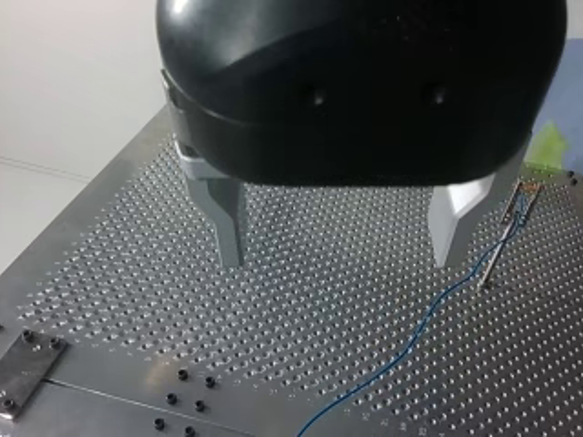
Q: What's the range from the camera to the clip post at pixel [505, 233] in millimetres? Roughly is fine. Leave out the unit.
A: 725
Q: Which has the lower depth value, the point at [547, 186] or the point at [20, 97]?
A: point at [547, 186]
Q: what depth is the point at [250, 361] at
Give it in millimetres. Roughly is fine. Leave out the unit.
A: 613
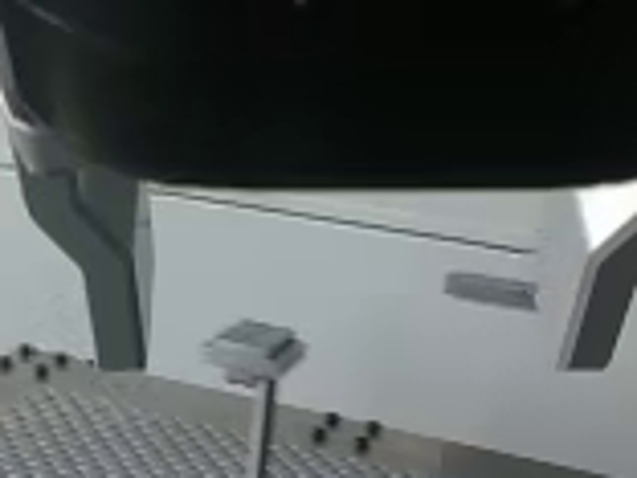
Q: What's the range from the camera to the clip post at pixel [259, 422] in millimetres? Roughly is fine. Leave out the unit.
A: 695
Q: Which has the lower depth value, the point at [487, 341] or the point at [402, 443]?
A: point at [402, 443]
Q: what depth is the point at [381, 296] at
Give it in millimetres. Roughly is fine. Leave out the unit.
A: 1305
